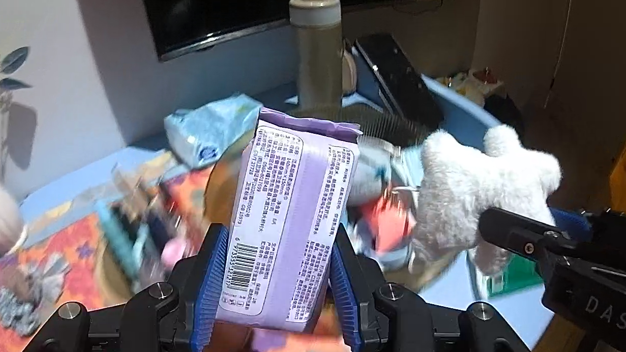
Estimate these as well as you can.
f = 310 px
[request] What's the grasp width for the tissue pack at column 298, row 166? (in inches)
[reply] 1.4
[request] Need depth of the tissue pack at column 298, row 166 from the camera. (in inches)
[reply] 4.1
